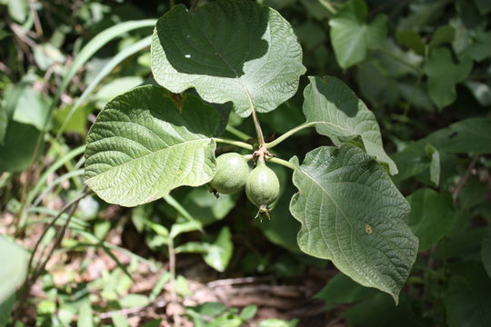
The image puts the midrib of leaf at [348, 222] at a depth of 18.2 in.
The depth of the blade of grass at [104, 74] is 25.2 in.
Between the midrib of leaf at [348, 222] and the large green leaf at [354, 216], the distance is 0.2 in.
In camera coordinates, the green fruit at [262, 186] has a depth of 17.1 in.
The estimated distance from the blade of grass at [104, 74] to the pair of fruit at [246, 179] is 9.8 in.
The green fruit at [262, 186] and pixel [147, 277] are 17.1 in apart.
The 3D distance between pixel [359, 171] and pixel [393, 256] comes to 2.3 in.
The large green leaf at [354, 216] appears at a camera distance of 18.3 in.
